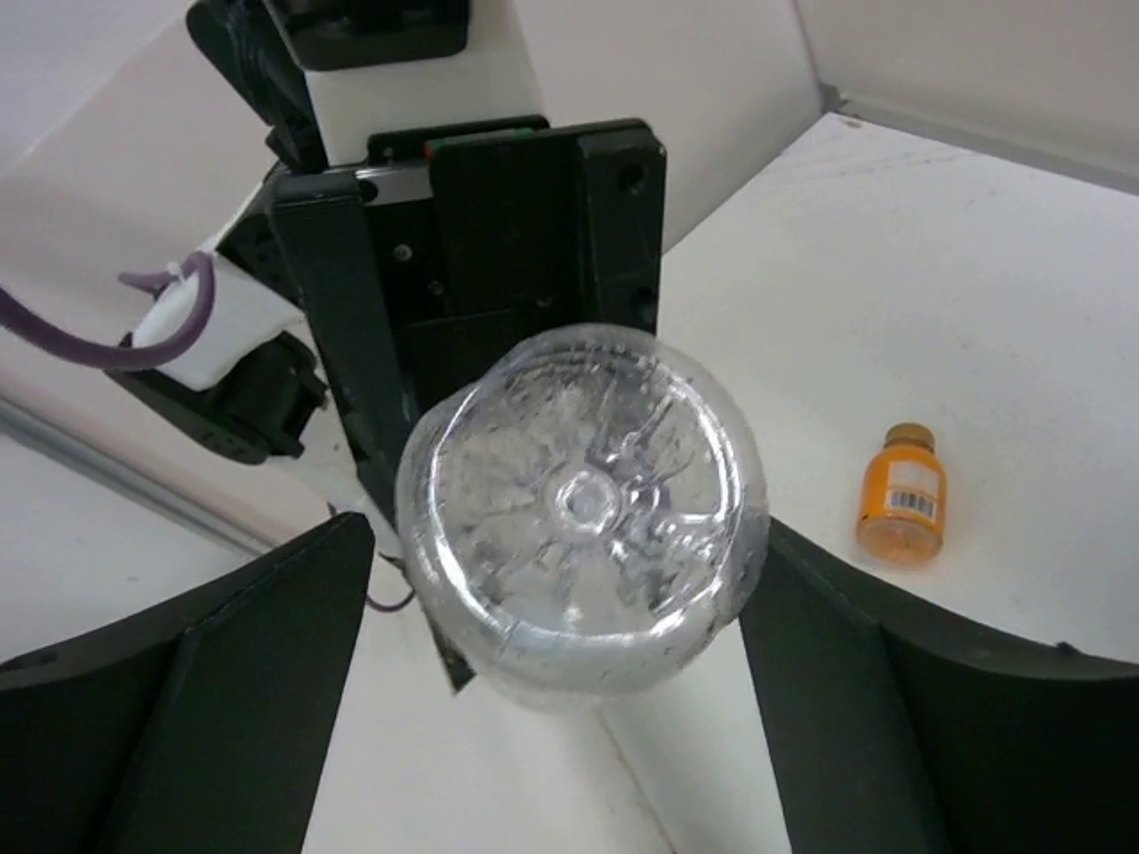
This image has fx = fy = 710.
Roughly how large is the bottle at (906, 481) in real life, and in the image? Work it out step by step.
Actual span ≈ 11.7 cm
Edges: (895, 562), (915, 424)
Apparent span = √((915 − 895)² + (562 − 424)²) = 139 px
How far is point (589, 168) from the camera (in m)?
0.17
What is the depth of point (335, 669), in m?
0.12
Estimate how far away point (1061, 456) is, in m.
0.56
